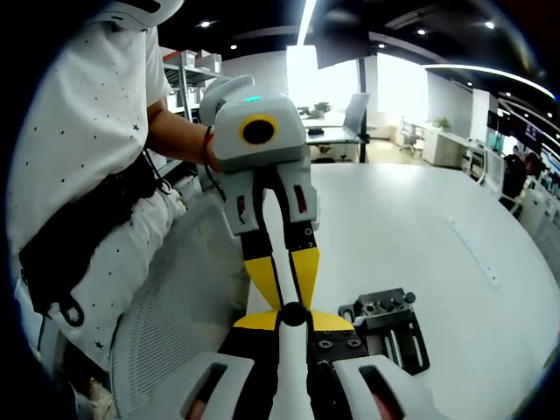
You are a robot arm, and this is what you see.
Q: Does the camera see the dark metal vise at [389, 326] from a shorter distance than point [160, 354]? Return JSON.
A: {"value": false}
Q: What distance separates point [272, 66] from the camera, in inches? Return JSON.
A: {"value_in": 119.4}
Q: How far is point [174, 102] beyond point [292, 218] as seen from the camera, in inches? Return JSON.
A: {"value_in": 49.6}
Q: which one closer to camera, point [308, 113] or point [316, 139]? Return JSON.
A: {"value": "point [316, 139]"}
